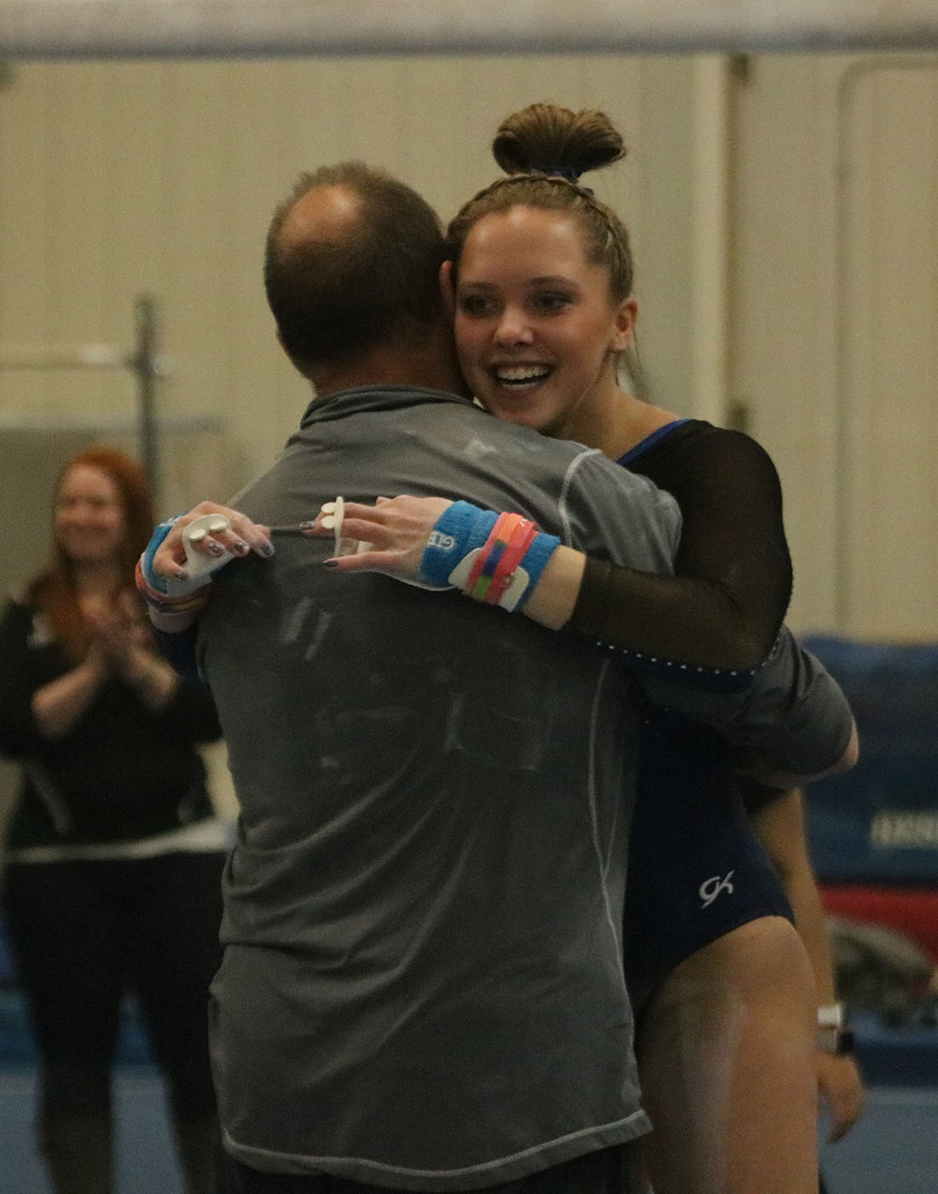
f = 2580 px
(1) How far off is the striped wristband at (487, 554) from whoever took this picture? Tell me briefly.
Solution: It's 226 cm away.
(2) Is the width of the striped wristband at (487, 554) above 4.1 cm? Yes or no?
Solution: yes
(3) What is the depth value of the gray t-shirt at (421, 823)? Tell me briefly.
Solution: Around 229 cm.
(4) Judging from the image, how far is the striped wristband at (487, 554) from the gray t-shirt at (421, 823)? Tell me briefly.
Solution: My estimate is 25 cm.
